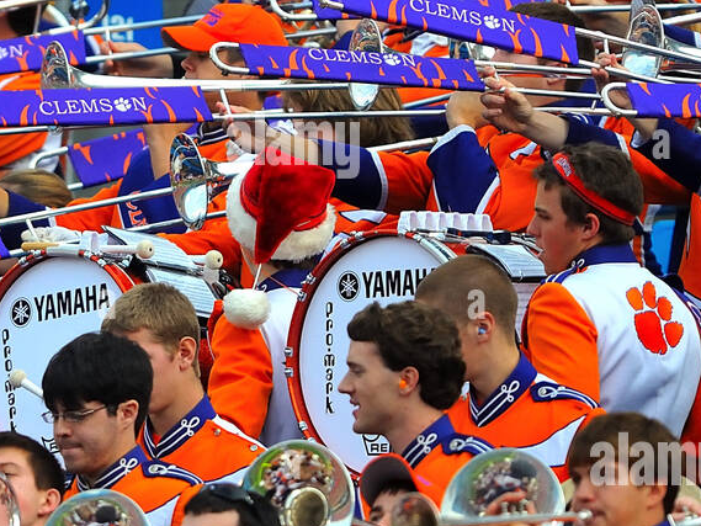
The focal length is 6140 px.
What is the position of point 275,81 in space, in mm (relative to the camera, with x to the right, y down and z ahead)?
(-178, -429, 14519)

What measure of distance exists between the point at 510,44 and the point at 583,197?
42 centimetres

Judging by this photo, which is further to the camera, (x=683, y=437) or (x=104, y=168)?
(x=104, y=168)

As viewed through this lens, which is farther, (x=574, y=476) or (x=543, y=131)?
(x=543, y=131)

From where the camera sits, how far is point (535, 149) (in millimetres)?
15526

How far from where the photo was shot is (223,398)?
14.7 metres

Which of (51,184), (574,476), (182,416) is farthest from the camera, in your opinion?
(51,184)

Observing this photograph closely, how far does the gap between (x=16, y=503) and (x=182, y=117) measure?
1.95 meters

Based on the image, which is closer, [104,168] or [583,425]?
[583,425]

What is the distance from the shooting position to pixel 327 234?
15117mm

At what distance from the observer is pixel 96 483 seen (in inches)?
540

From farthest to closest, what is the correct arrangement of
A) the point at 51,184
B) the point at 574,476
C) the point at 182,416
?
the point at 51,184 > the point at 182,416 > the point at 574,476

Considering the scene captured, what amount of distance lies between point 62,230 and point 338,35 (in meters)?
0.90

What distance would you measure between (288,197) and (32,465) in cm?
166

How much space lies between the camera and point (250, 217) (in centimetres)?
1492

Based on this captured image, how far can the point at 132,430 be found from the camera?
13.7 meters

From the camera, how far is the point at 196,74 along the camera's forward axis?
1599 cm

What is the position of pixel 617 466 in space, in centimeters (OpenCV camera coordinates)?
(50, 38, 1145)

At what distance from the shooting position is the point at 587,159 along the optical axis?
14.1 metres

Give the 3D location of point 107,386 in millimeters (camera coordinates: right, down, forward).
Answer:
(-539, 274, 13639)

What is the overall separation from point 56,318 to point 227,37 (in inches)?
44.2

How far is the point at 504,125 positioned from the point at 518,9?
1.38 metres

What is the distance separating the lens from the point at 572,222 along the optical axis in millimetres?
14208
